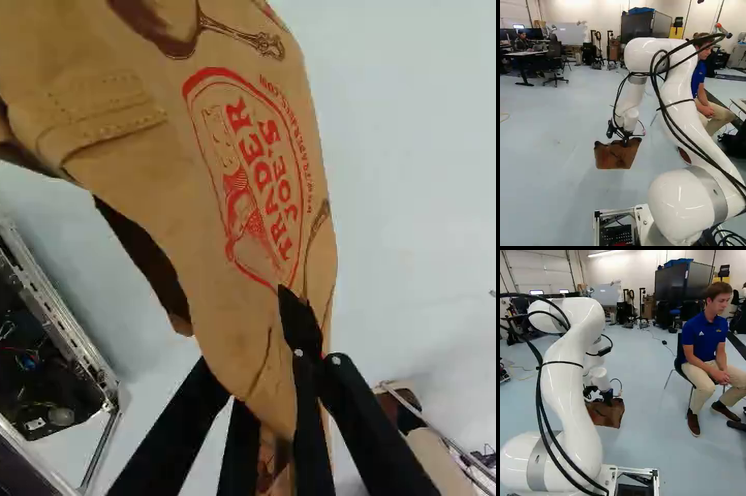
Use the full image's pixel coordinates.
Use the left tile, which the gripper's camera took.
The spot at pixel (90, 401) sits 23 inches from the camera.
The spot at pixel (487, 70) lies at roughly 22 inches from the camera.
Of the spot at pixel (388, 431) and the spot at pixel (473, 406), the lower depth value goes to the spot at pixel (388, 431).
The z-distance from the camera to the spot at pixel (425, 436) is 24 inches.
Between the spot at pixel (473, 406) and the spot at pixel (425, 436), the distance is 21 inches.
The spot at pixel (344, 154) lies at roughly 23 inches from the camera.
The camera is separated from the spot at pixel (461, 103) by 23 inches.
